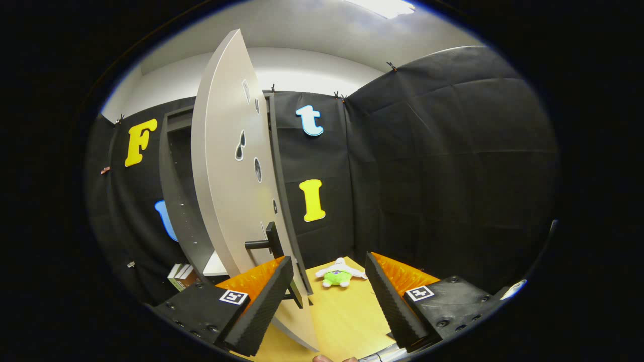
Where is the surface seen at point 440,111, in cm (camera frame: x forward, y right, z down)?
(53.6, 51.9, -39.8)

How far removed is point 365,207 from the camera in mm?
1228

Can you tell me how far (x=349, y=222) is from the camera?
126.8cm

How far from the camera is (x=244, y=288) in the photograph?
78mm

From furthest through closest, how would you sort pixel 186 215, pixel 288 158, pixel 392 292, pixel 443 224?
pixel 288 158, pixel 443 224, pixel 186 215, pixel 392 292

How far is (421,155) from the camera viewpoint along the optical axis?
2.343ft

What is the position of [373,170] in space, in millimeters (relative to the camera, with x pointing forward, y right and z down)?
(1085, 323, -136)

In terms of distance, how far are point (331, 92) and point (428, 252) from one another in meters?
1.453

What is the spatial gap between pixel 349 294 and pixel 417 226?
22.18 inches

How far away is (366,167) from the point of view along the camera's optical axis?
113.6cm

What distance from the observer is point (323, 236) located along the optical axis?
3.795 feet

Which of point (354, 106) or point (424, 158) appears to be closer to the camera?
point (424, 158)

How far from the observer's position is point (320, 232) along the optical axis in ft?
3.737

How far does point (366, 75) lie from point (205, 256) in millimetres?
1963

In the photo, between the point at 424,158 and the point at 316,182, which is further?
the point at 316,182

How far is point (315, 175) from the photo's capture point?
3.550ft

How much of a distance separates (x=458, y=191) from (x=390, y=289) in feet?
2.444

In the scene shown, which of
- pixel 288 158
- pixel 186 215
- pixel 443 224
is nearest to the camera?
pixel 186 215

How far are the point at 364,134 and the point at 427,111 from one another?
1.725 feet

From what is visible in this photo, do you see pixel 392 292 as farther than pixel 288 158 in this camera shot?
No

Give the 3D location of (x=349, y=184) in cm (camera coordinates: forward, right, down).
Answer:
(123.0, 17.5, -2.5)

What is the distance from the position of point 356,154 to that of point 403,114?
0.510 metres

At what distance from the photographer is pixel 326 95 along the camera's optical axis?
107.0cm
